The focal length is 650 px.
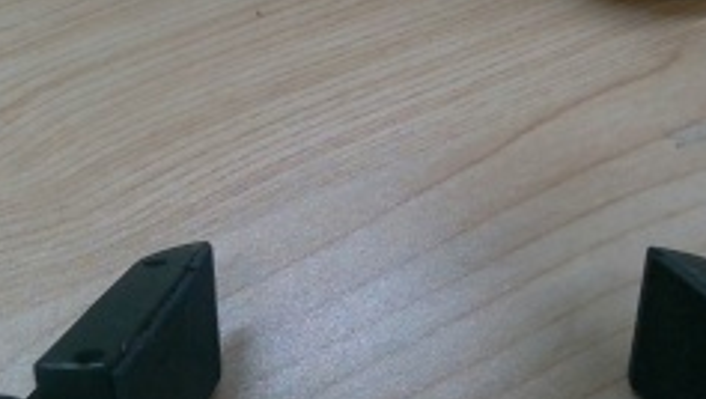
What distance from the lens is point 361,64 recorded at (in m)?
0.144

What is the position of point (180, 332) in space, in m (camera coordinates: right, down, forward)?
(-0.021, 0.016, 0.077)

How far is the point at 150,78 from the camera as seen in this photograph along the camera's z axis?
0.465ft

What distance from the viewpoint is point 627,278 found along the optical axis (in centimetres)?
11.5

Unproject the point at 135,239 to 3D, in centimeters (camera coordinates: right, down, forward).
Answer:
(-4.0, 0.8, 12.0)

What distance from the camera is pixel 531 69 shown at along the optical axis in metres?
0.143

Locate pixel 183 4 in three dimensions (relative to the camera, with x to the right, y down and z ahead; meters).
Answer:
(-0.039, -0.045, 0.154)

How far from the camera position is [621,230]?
0.394ft

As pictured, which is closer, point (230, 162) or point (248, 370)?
point (248, 370)

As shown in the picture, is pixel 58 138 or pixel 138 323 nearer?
pixel 138 323

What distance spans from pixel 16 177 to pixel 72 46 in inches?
1.39

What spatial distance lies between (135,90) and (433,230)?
7.0 cm

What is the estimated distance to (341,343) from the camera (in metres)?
0.109

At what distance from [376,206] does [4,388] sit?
0.233ft

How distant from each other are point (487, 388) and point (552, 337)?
0.015 m

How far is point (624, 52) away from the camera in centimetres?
14.6

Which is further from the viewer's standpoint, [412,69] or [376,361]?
[412,69]

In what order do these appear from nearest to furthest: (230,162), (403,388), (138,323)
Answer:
(138,323) → (403,388) → (230,162)

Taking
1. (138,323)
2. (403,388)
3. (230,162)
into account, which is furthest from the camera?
(230,162)

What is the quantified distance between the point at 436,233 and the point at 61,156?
0.076 meters

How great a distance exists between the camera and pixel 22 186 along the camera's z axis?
0.127 m

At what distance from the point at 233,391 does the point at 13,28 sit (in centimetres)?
10.1

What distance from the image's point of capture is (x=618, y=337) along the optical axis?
108 millimetres
